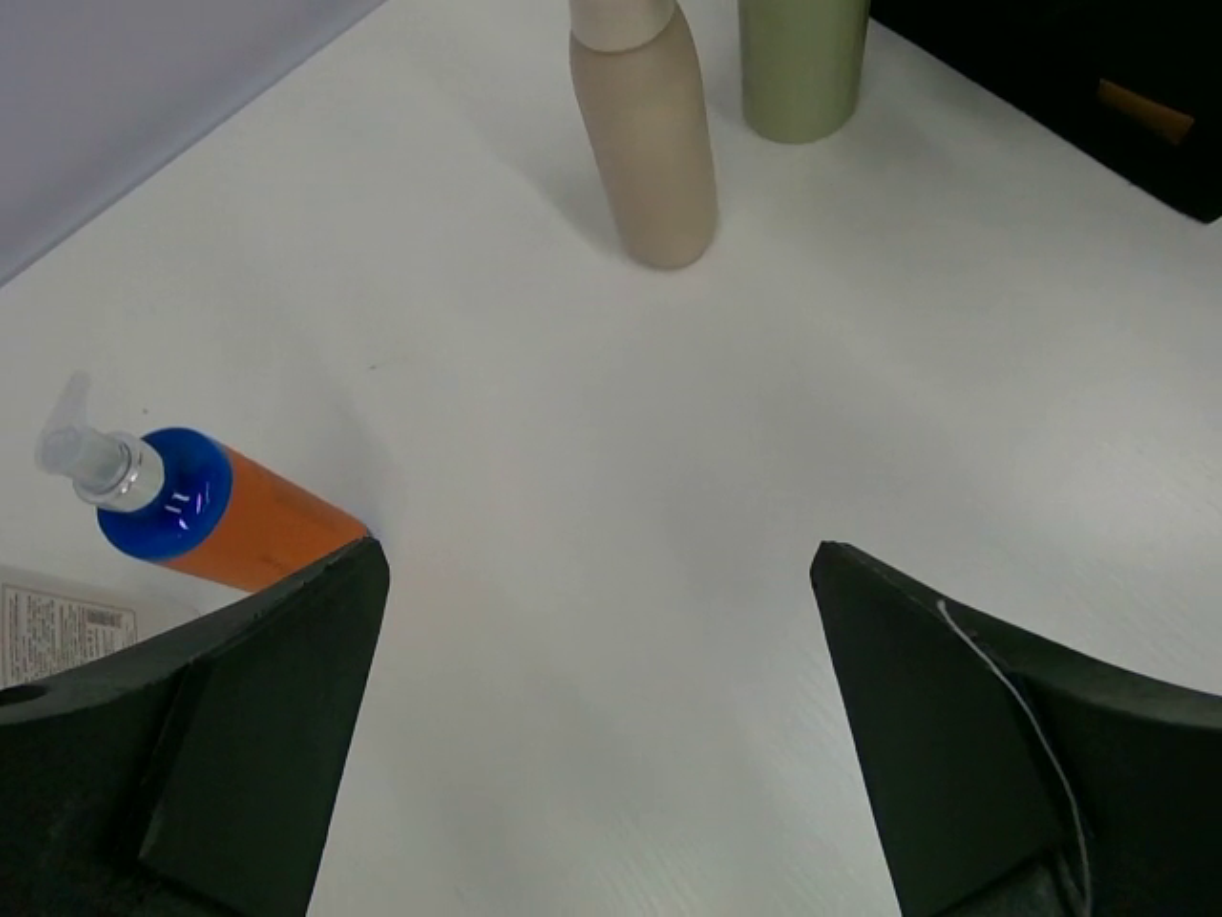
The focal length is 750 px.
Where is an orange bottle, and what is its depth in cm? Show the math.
Location: (184, 505)
Endpoints: (162, 564), (224, 445)
Apparent span = √((224 − 162)² + (564 − 445)²) = 134 px
Real span ≈ 5.2 cm
Depth = focal length × real span ÷ apparent span = 750 × 5.2 ÷ 134 = 29.1 cm
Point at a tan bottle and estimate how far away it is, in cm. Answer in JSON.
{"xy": [638, 85], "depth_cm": 32.6}
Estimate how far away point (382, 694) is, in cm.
38.5
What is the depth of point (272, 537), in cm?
32.3
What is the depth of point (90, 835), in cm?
6.5
